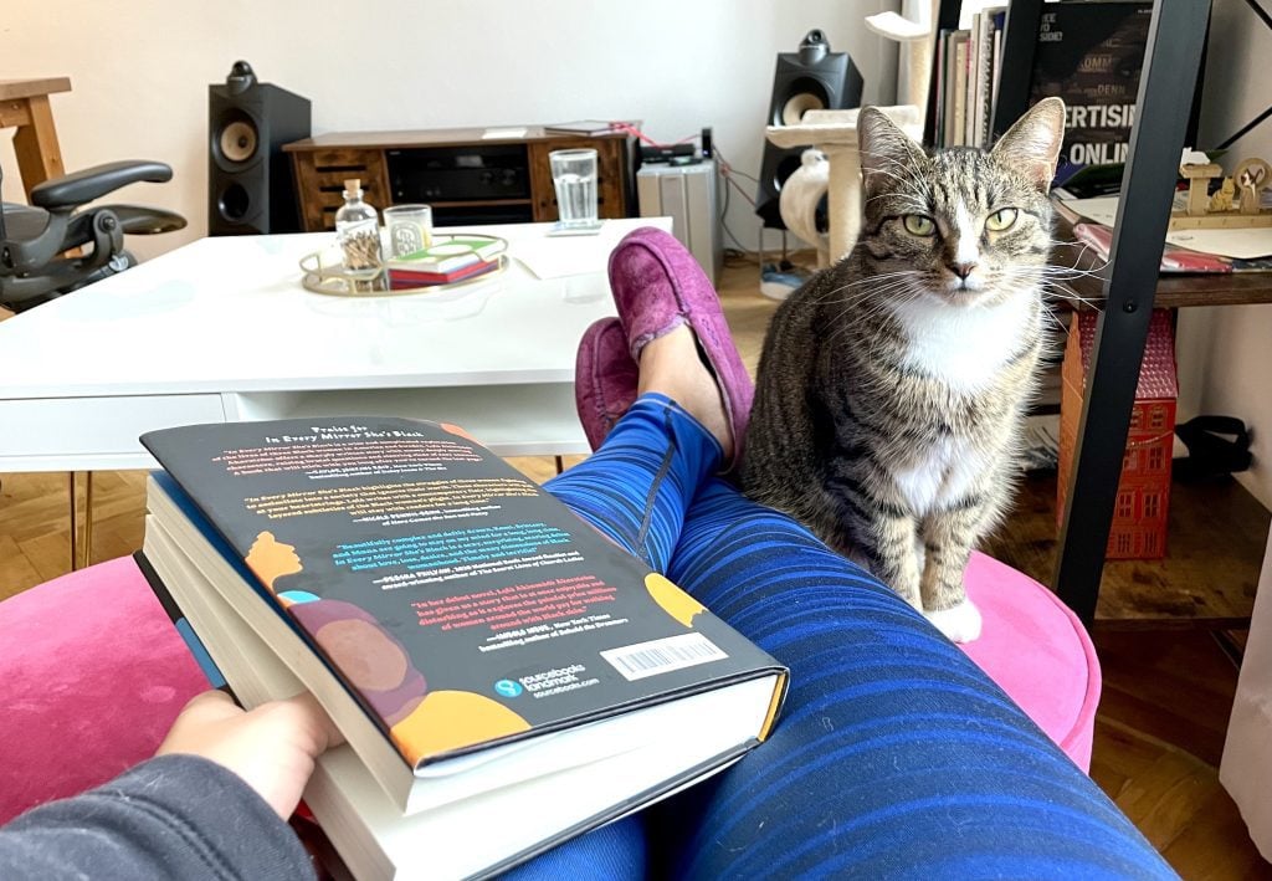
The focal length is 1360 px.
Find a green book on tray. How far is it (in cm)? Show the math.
Position in the image: (449, 254)
Opposite edges: (388, 265), (507, 244)
Size in pixels = √((507 - 388)² + (265 - 244)²) = 121 px
True size ≈ 17.4 cm
Depth = focal length × true size / size in pixels = 1360 × 17.4 / 121 = 195.6 cm
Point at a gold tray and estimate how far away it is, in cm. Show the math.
Position in the image: (372, 280)
Opposite edges: (301, 280), (507, 267)
Size in pixels = √((507 - 301)² + (280 - 267)²) = 206 px
True size ≈ 29.4 cm
Depth = focal length × true size / size in pixels = 1360 × 29.4 / 206 = 194.1 cm
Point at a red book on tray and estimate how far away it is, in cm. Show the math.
Position in the image: (437, 276)
Opposite edges: (389, 281), (497, 266)
Size in pixels = √((497 - 389)² + (281 - 266)²) = 109 px
True size ≈ 15.3 cm
Depth = focal length × true size / size in pixels = 1360 × 15.3 / 109 = 190.9 cm
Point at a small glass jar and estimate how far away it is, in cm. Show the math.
Position in the image: (360, 239)
Opposite edges: (349, 179), (370, 290)
Size in pixels = √((370 - 349)² + (290 - 179)²) = 113 px
True size ≈ 15.9 cm
Depth = focal length × true size / size in pixels = 1360 × 15.9 / 113 = 191.4 cm
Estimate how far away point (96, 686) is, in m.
1.179
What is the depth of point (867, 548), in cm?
134.5
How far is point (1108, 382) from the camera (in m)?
1.378
